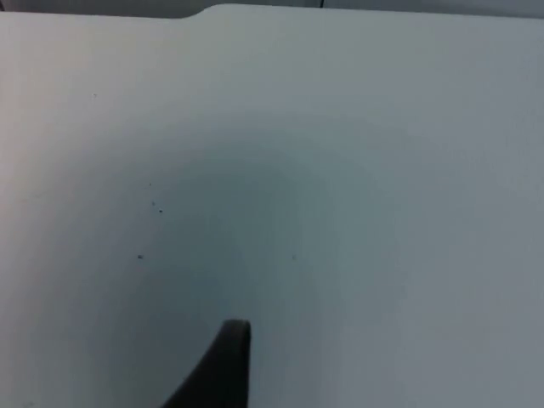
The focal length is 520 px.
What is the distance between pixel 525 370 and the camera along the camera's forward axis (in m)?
0.426

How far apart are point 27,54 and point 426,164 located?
1.406 ft

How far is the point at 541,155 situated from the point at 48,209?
0.481 meters

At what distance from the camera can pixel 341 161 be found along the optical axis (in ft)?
1.683

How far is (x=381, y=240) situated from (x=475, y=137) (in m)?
0.164

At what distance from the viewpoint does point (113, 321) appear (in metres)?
0.424

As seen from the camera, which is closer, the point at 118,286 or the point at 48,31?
the point at 118,286

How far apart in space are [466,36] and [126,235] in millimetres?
445

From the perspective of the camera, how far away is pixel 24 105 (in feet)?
1.703

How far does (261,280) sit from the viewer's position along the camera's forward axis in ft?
1.472

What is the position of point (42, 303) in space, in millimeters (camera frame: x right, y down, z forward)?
(-186, 69, 427)

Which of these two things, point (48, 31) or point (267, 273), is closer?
point (267, 273)

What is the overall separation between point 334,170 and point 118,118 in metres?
0.221

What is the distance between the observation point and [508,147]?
0.534 m

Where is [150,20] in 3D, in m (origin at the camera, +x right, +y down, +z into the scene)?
(-0.136, -0.223, 0.587)

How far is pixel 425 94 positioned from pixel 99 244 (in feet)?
1.207

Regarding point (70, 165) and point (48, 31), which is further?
point (48, 31)

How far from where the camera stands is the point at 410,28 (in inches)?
23.95

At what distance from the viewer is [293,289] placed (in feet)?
1.465

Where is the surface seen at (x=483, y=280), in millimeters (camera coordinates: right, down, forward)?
(187, 55, 461)

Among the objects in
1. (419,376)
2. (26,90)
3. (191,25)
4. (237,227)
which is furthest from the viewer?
(191,25)

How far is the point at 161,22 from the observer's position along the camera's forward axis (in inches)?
23.09

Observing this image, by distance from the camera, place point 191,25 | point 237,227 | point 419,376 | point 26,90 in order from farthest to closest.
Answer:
point 191,25 > point 26,90 > point 237,227 > point 419,376
